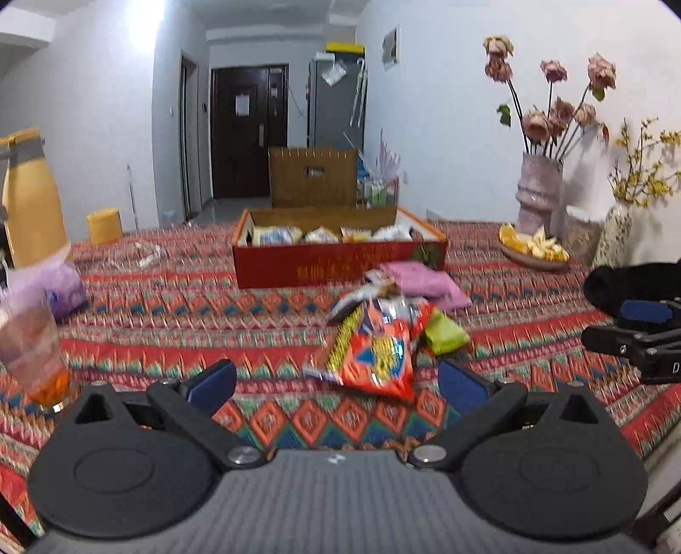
Prompt: Could you estimate how far the red box @ 341,262 is from the camera? A rough figure will do.
Response: 47 cm.

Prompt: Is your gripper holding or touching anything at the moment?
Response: No, your gripper's fingers are open and nothing is held between them.

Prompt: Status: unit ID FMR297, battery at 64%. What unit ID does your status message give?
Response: FMR297

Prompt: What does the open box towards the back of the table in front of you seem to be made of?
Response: Cardboard

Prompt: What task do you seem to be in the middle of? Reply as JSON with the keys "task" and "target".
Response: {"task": "packing snack bags into a box", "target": "open red box"}

